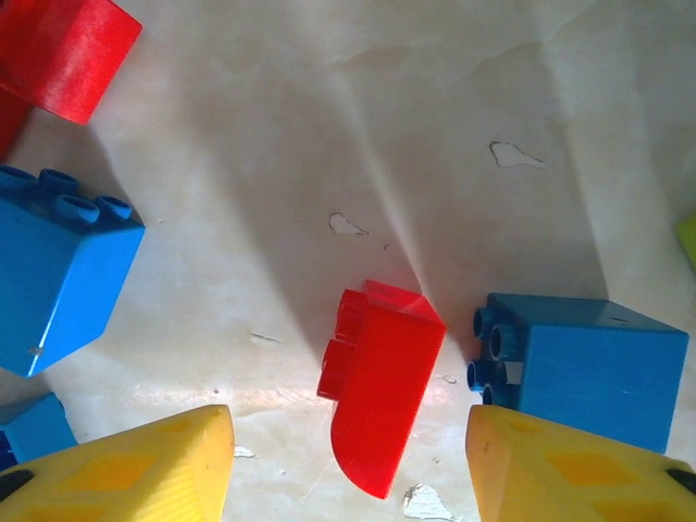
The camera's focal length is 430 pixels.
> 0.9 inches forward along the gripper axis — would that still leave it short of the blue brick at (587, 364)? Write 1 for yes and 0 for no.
0
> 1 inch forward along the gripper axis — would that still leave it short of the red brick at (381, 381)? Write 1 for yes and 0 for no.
0
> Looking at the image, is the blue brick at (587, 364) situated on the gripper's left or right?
Right
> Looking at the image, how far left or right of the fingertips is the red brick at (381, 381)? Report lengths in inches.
0.3 inches to the right
